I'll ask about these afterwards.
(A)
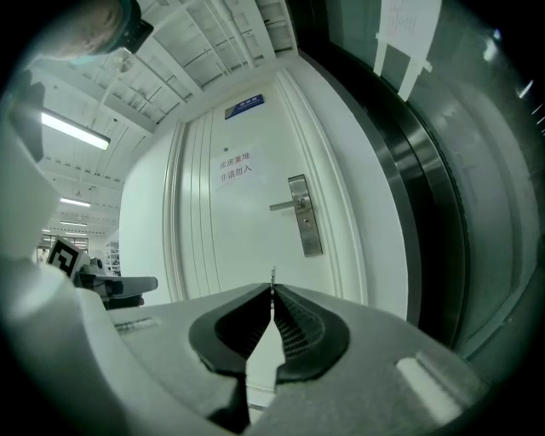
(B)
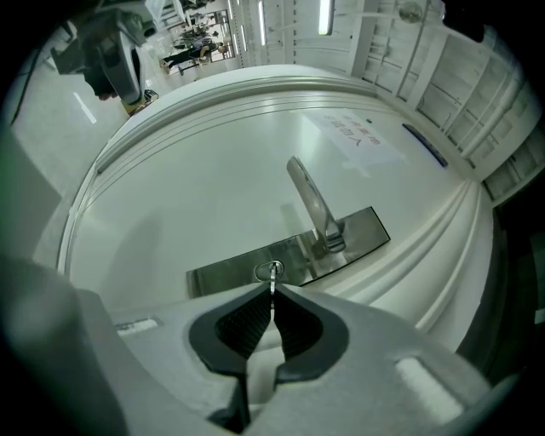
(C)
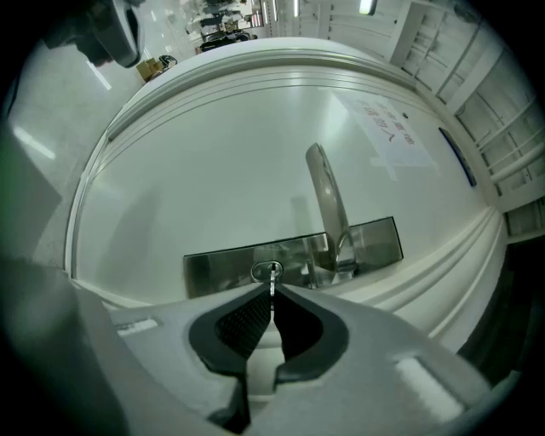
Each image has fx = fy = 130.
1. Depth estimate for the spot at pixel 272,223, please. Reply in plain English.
Approximately 173 mm.
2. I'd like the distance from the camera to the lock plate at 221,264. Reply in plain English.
Maybe 155 mm.
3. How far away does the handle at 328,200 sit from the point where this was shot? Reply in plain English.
Approximately 111 mm.
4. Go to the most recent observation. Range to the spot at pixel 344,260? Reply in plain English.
96 mm or so.
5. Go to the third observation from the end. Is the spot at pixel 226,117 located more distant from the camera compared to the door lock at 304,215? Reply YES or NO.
YES.
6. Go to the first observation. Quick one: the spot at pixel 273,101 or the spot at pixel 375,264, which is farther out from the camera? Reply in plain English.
My answer is the spot at pixel 273,101.
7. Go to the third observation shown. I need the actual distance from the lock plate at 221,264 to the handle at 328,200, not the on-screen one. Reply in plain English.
Around 147 mm, point to point.
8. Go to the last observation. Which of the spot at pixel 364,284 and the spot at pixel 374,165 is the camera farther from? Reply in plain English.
I'd go with the spot at pixel 374,165.
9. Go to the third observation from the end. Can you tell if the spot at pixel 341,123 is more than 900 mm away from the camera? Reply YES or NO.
NO.
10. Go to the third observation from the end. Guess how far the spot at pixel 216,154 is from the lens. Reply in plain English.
Roughly 710 mm from the viewpoint.
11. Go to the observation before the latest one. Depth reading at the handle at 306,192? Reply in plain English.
I'd estimate 145 mm.
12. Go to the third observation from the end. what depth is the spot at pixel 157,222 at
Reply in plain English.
The depth is 744 mm.
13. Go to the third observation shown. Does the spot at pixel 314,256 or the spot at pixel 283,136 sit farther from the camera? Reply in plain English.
The spot at pixel 283,136 is further away.
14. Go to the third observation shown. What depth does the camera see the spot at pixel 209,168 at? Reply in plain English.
Around 212 mm.
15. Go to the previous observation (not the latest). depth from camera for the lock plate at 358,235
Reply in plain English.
Its depth is about 176 mm.
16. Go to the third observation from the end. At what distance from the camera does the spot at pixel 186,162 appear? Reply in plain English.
The spot at pixel 186,162 sits about 806 mm away.
